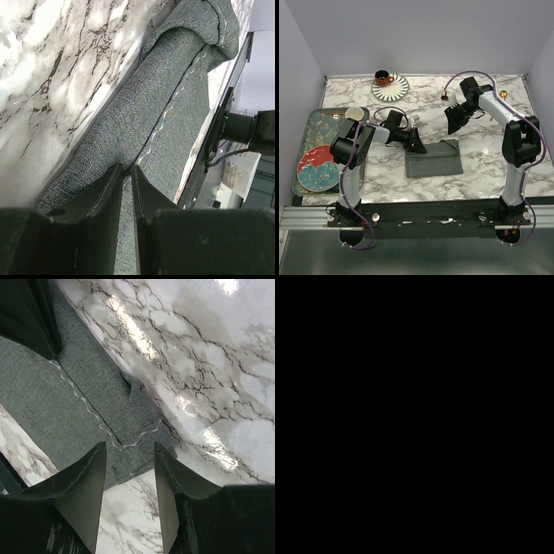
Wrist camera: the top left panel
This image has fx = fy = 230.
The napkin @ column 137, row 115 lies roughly 3.7 centimeters from the fingertips.
